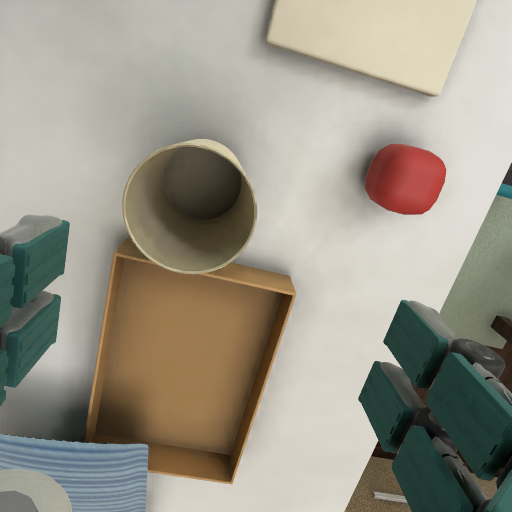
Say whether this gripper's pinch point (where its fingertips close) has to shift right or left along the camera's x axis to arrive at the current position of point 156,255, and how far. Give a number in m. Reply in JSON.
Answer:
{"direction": "left", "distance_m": 0.050}

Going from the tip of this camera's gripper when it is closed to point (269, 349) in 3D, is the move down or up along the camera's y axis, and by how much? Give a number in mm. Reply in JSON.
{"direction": "down", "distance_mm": 63}

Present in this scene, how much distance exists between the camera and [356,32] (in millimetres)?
282

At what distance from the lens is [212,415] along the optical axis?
406 millimetres

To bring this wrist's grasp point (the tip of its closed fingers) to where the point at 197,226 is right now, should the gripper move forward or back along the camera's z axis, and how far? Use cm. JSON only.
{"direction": "forward", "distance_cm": 16.4}

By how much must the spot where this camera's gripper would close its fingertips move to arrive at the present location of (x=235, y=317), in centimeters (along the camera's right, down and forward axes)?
(-0.9, 3.4, 22.1)

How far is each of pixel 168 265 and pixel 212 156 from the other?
115 mm

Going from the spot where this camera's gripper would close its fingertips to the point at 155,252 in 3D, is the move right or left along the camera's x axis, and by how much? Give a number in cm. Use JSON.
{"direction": "left", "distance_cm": 5.1}

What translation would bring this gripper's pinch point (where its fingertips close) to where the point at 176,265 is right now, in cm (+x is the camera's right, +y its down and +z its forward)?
(-3.9, -1.8, 9.2)

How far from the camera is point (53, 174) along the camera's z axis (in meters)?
0.317

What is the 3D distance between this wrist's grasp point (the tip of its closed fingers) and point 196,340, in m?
0.239

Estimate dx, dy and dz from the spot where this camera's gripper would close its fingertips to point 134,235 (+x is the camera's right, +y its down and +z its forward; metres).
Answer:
(-0.061, -0.035, 0.081)

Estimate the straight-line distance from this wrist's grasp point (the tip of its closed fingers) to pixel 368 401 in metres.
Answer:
0.063

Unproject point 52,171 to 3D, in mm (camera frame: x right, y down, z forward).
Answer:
(-164, -68, 316)

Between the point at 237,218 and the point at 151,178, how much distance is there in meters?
0.066

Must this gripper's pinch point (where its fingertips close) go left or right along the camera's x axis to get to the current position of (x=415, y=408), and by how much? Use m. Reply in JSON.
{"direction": "right", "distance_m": 0.064}

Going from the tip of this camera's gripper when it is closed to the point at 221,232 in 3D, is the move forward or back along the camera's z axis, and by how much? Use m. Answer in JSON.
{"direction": "forward", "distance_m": 0.141}

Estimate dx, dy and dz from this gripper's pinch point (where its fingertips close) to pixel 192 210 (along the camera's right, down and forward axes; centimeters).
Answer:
(-4.3, -6.1, 17.8)

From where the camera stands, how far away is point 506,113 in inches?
12.65

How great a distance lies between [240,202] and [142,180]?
8.3 centimetres
